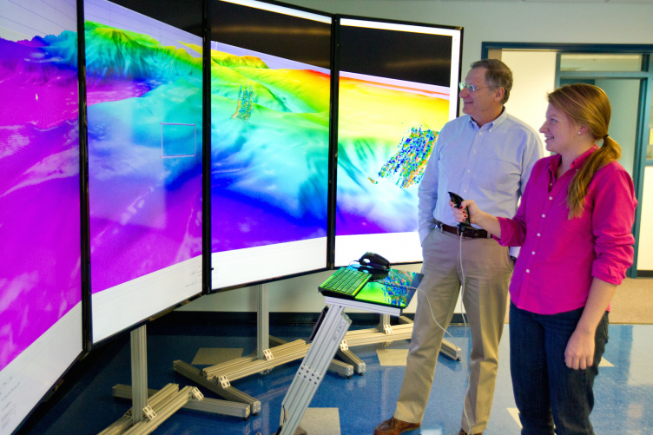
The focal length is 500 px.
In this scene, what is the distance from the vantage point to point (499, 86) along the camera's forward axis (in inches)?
83.6

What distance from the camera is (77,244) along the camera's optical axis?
1542mm

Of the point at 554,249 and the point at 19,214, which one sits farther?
the point at 554,249

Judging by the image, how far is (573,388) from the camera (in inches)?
55.6

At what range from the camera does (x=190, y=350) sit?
322 centimetres

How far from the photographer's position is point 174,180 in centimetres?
210

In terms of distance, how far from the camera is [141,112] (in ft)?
6.12

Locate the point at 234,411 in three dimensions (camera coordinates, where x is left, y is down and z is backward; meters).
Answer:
(0.44, 0.93, -2.42)

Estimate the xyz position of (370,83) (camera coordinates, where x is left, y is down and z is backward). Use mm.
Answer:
(-254, -775, -2924)

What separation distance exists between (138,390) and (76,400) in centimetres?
55

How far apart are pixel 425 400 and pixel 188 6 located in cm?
203

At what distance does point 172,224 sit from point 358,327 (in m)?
1.95

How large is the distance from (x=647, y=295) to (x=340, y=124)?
356 cm

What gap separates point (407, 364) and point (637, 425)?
45.5 inches

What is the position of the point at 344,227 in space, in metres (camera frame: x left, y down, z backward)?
(-0.11, 0.06, -3.00)

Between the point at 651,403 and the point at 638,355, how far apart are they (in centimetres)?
73

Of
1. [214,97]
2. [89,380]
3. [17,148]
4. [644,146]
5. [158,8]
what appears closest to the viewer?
[17,148]

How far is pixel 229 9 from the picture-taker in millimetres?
2309

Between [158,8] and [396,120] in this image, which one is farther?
[396,120]

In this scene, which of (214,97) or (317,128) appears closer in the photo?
(214,97)

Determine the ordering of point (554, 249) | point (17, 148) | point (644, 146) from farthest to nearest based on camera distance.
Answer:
point (644, 146), point (554, 249), point (17, 148)

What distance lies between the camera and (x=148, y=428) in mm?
2193

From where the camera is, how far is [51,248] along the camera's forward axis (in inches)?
52.1
